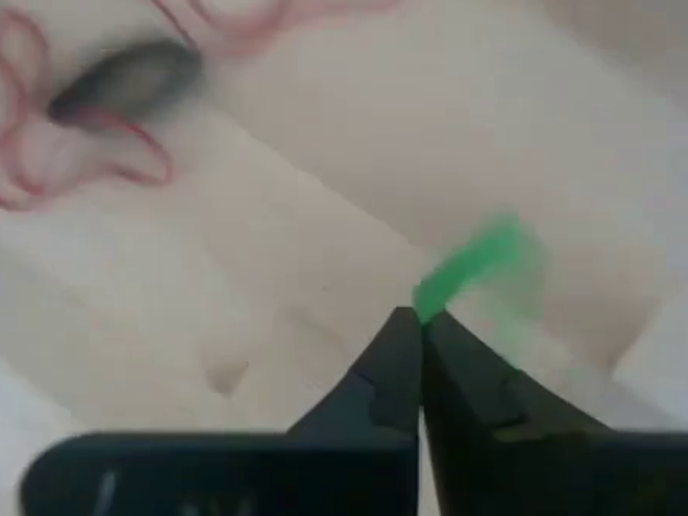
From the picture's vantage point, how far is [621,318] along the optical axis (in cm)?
17.6

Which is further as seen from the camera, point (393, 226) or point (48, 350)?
point (48, 350)

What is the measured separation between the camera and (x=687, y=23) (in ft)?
0.54

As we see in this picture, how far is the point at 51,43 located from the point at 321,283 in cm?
14.3

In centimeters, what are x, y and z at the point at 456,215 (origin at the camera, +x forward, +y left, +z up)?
(18.2, -4.2, 1.6)

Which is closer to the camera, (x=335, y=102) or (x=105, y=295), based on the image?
(x=335, y=102)

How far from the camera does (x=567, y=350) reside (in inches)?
7.08

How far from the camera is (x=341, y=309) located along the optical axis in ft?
0.63

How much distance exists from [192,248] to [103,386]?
0.07 meters

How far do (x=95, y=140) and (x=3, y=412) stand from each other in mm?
123

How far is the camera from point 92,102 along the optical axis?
0.19 meters

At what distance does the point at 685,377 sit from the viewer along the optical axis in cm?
17.4

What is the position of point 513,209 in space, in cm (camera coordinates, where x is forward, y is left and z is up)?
(17.8, -6.2, 1.8)

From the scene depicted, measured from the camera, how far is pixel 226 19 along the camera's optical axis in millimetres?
188

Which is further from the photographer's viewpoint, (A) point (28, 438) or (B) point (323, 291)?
(A) point (28, 438)

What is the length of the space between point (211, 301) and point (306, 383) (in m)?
0.05

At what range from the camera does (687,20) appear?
0.16 meters

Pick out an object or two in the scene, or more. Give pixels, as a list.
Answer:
- green band (478, 267)
